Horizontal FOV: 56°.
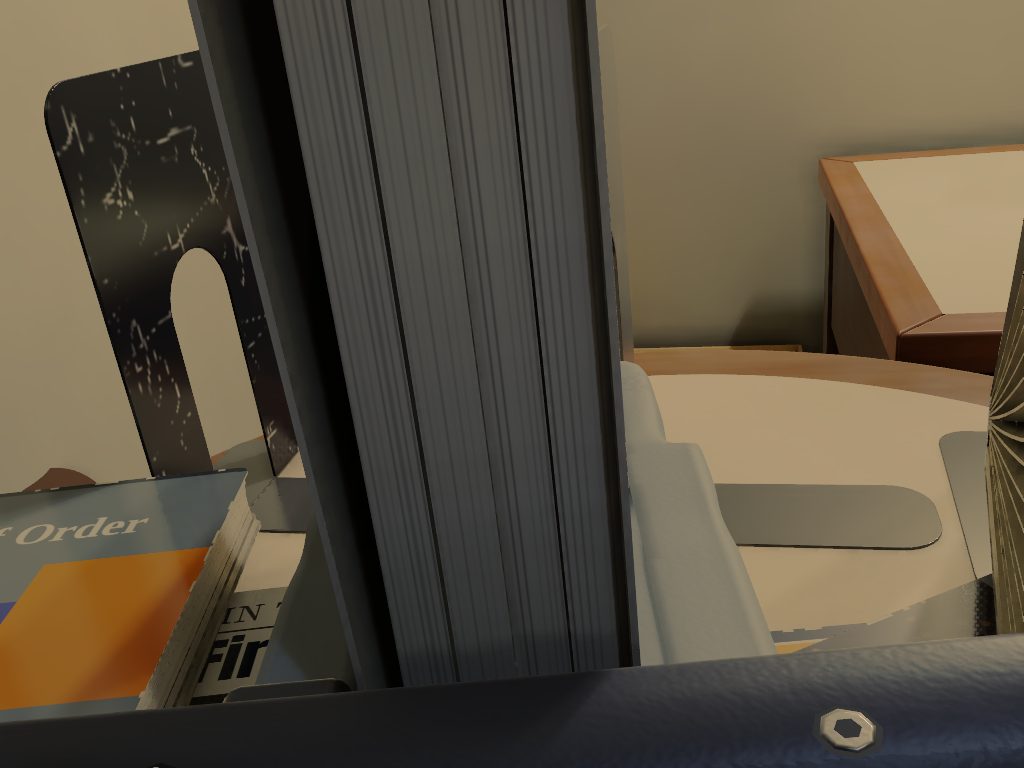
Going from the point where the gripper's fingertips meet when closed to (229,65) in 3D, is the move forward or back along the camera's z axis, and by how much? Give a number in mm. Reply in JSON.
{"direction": "back", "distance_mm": 100}

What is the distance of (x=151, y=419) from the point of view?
403 mm

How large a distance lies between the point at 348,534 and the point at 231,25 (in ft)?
0.132

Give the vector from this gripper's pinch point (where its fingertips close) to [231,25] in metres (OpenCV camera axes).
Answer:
(-0.020, -0.031, -0.099)

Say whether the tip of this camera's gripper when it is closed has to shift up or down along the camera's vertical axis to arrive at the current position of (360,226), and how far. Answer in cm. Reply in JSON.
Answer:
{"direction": "up", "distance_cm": 1.8}

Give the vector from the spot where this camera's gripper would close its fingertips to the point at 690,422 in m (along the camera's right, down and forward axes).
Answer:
(0.096, 0.014, 0.351)

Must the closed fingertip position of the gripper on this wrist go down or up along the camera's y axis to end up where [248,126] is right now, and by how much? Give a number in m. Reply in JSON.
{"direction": "up", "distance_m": 0.025}

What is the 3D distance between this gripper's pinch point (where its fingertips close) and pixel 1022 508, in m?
0.118

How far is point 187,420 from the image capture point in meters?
0.428

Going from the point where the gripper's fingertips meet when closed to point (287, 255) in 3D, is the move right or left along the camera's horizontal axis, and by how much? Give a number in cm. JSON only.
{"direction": "left", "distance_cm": 1.7}

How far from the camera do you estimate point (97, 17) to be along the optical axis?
751mm

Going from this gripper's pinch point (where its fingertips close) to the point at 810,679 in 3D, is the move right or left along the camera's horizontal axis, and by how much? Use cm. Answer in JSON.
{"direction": "right", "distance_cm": 2.2}

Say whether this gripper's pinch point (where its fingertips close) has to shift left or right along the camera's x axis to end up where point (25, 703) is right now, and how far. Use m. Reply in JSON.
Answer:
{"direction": "left", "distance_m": 0.141}

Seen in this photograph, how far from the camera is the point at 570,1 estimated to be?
0.202ft

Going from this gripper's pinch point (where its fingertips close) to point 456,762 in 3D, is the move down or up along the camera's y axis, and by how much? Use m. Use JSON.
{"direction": "down", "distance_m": 0.020}

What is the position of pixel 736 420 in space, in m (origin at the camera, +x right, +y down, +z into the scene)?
(0.120, 0.019, 0.511)

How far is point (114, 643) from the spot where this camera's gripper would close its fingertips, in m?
0.197

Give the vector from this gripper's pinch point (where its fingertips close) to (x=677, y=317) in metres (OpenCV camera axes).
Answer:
(0.201, -0.088, 1.000)
